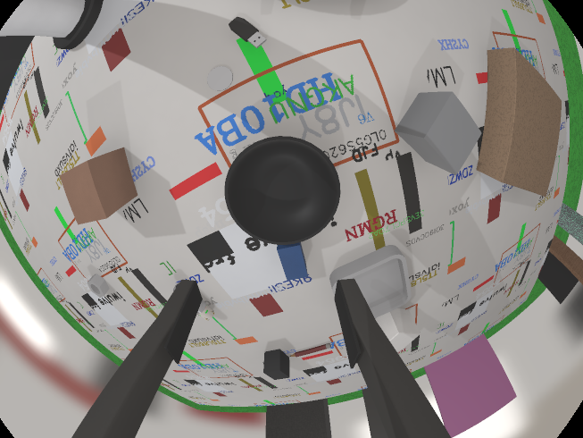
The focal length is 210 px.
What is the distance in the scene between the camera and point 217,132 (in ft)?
0.609

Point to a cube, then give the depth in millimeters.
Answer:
(99, 186), 146 millimeters

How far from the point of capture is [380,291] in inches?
11.30

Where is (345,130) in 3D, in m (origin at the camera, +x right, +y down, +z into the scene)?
(0.051, -0.085, 0.189)

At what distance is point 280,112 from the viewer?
18.0 cm

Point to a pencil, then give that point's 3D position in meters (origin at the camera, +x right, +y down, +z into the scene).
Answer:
[312,349], at (0.040, 0.245, 0.351)

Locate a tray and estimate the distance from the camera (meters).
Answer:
(378, 280), 0.275 meters

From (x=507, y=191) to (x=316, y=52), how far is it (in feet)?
1.144

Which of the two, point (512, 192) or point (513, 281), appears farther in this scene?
point (513, 281)

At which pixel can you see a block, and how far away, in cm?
(293, 261), 22.7 cm

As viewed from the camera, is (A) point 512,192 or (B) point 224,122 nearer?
(B) point 224,122

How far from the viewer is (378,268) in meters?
0.265

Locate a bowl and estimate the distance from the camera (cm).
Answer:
[282, 190], 21.1 cm

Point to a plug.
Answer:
(246,31)

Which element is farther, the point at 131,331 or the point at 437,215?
the point at 131,331

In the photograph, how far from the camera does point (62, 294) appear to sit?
0.308 m

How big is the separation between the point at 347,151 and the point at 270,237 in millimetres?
113

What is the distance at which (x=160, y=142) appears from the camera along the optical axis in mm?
184

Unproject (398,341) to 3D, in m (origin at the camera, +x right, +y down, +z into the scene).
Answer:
(0.172, 0.193, 0.273)

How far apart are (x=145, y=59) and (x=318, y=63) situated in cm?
17.6

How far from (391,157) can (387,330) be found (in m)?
0.256

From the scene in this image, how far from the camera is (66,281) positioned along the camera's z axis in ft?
0.926

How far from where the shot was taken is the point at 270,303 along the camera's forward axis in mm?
292
